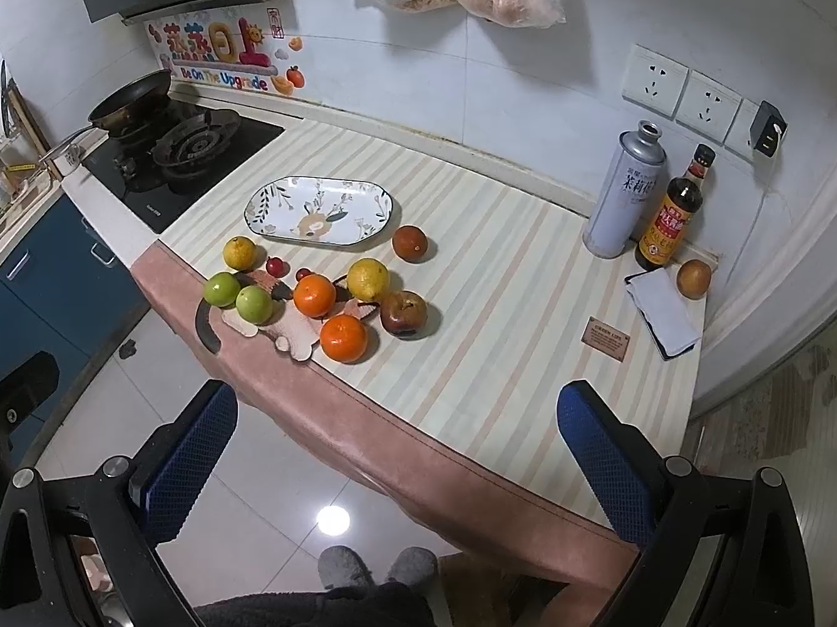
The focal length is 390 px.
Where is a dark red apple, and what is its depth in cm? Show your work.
Pixel: (403, 312)
Edge pixels: (380, 314), (427, 314)
Apparent span = 427 - 380 = 47 px
True span: about 6.3 cm
Distance from the camera = focal length * true span / apparent span = 390 * 6.3 / 47 = 52.3 cm
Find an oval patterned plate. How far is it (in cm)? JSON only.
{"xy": [320, 218], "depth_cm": 68.8}
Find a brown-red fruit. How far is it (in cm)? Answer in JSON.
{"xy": [409, 243], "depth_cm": 59.2}
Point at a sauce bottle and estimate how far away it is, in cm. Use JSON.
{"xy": [668, 217], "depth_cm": 49.3}
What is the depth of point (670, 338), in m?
0.49
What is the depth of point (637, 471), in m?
0.07
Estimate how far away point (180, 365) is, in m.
1.38
